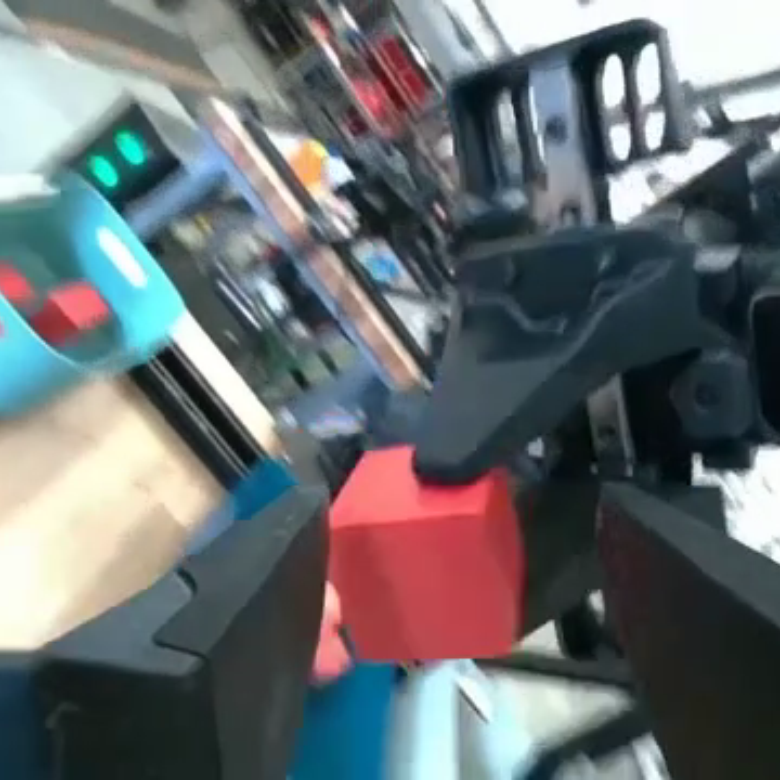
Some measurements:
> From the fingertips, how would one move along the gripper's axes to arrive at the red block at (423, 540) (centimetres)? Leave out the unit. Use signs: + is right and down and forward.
(-0.8, 1.4, 1.6)
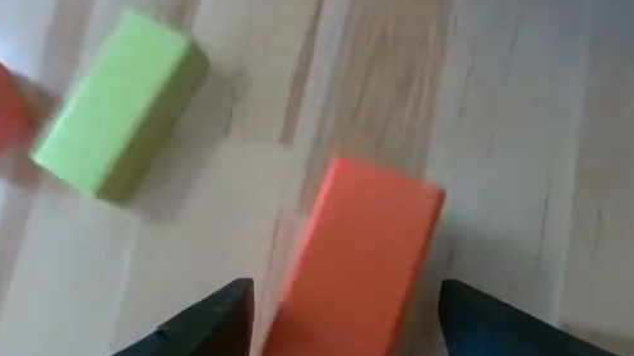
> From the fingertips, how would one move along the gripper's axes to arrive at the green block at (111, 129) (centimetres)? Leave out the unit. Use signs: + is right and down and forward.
(-7.5, -4.0, 3.6)
